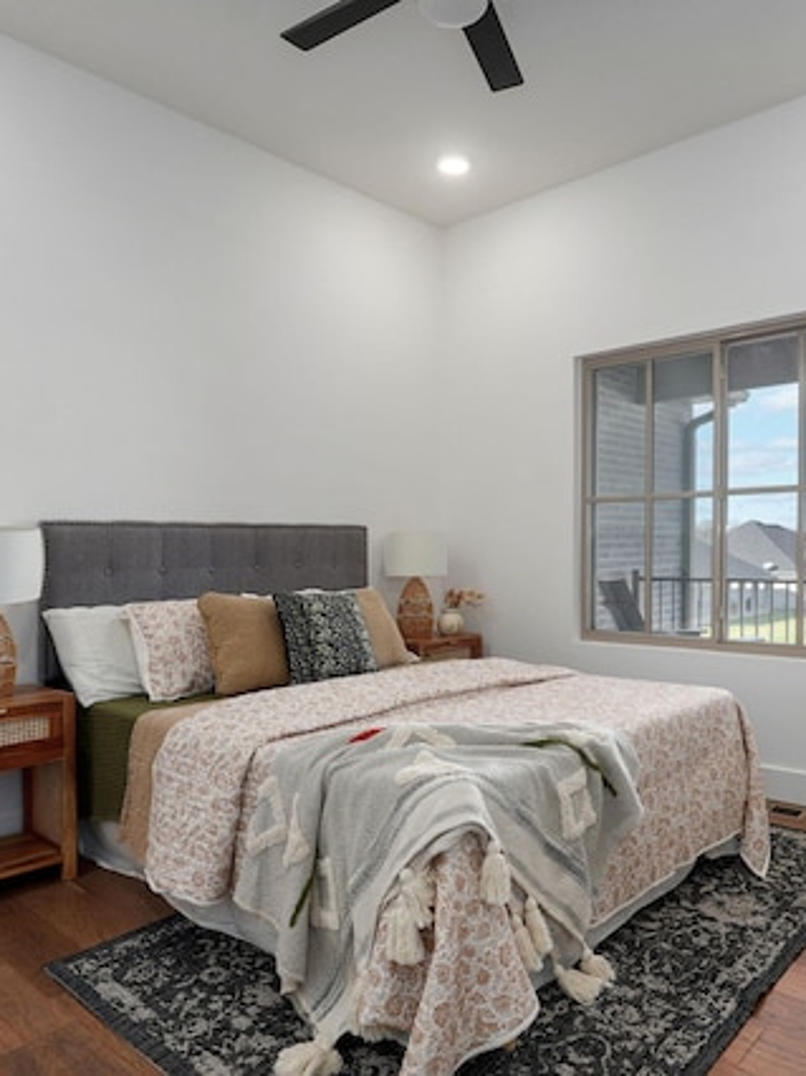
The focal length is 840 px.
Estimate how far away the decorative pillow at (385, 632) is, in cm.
365.3
